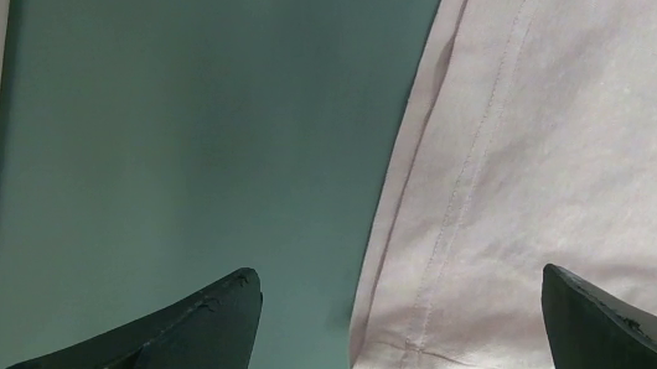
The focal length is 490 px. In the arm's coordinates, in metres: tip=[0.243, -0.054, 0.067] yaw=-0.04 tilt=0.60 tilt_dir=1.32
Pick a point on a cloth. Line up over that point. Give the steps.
Cloth: pixel (594, 128)
Where the gripper would land: (382, 227)
Gap right in the image ≈ 0.085 m
Gap up in the image ≈ 0.039 m
Image right, in the arm's axes = (cos(yaw), sin(yaw)) = (cos(-0.04), sin(-0.04)) = (0.999, -0.040)
Image up, in the arm's axes = (-sin(yaw), cos(yaw)) = (0.040, 0.999)
Move = gap right · image right + gap up · image up = 0.085 · (0.999, -0.040) + 0.039 · (0.040, 0.999) = (0.086, 0.036) m
Goal = tip + move = (0.243, -0.054) + (0.086, 0.036) = (0.329, -0.018) m
Length of the move = √(0.086² + 0.036²) = 0.093 m
Lined up already (within 0.02 m)? 0.093 ≥ 0.02, so no
